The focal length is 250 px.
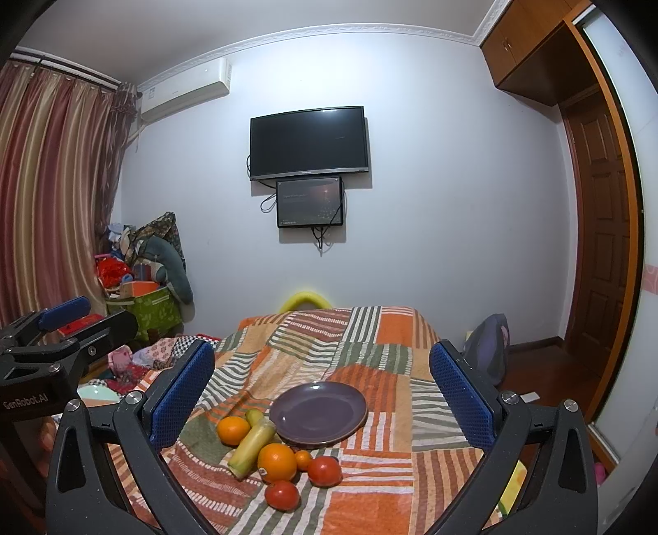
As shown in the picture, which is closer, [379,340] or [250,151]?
[379,340]

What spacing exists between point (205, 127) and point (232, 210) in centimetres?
70.3

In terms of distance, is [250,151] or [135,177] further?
[135,177]

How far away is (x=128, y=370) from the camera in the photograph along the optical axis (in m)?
0.814

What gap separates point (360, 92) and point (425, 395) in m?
1.666

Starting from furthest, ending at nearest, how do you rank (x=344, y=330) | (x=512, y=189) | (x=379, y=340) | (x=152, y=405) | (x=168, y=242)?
(x=168, y=242) > (x=512, y=189) > (x=344, y=330) > (x=379, y=340) > (x=152, y=405)

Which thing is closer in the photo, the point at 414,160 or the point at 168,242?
the point at 414,160

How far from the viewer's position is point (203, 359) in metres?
0.098

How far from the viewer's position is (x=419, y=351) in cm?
66.2

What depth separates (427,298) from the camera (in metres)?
1.500

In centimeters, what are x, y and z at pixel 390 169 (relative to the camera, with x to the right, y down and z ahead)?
(41.3, -62.1, 140.0)

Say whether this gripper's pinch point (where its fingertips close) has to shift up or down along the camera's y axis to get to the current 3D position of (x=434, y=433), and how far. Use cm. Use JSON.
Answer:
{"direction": "down", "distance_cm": 24.5}

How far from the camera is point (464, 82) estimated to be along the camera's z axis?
1198 millimetres

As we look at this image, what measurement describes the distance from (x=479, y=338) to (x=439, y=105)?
4.943ft

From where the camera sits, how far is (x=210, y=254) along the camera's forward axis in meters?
1.636

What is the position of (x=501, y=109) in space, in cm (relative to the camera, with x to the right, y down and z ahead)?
(128.5, -116.8, 119.1)

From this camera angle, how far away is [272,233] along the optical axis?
5.120ft

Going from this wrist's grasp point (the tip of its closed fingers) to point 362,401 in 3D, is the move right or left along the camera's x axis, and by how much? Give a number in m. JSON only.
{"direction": "right", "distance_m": 0.081}

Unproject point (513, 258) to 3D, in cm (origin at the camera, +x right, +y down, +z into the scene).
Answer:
(130.6, -9.8, 137.3)

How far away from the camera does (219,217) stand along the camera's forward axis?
5.199 feet

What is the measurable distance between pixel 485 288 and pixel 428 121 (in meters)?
1.143

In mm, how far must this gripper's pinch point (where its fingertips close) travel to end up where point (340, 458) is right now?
330

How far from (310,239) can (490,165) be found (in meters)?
1.304

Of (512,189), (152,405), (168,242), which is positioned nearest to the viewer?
(152,405)

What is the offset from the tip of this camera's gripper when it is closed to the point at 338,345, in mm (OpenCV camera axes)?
(48, 177, 596)

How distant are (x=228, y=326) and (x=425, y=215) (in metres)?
1.507

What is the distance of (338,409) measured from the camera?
0.458 m
